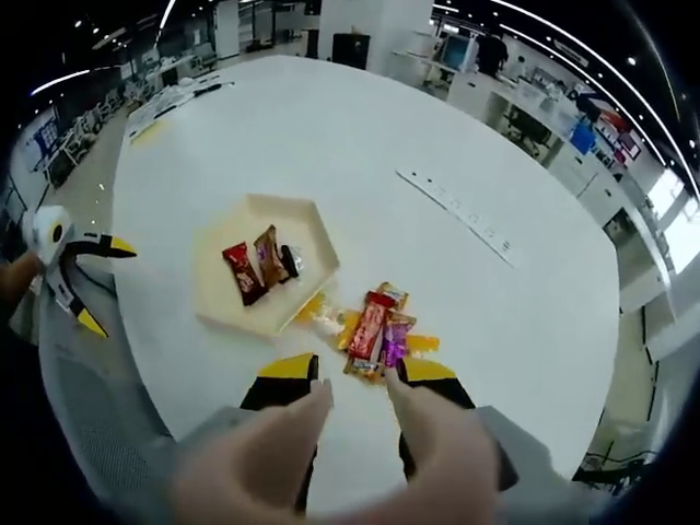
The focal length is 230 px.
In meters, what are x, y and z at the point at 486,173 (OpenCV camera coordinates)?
(0.328, -0.228, 0.494)

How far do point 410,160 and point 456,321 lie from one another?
0.348 m

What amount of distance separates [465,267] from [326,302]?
0.715 feet

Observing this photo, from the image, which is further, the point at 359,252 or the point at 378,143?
the point at 378,143

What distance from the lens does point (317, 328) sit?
0.264 m

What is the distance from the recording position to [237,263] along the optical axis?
10.92 inches

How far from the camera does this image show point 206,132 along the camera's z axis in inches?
18.78

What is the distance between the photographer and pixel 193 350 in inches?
9.06

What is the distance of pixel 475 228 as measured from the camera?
1.265 feet

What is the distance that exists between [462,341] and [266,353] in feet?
0.809

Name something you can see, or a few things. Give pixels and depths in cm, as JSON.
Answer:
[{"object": "brown bar", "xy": [267, 255], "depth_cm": 27.4}, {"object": "cream hexagonal tray", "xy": [273, 217], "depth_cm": 33.5}, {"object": "red bar", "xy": [242, 273], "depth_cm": 27.0}, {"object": "thin ruler-like strip", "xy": [455, 213], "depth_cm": 39.7}]

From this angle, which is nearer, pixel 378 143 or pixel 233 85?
pixel 378 143

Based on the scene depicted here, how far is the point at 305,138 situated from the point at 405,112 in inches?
14.25

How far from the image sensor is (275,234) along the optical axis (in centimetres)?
29.5

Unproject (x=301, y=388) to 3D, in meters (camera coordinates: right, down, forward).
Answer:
(-0.023, 0.053, 0.088)

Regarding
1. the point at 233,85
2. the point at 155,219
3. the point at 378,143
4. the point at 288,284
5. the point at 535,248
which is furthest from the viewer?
the point at 233,85

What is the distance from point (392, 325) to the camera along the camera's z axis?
26.8cm

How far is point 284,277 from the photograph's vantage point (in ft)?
0.872
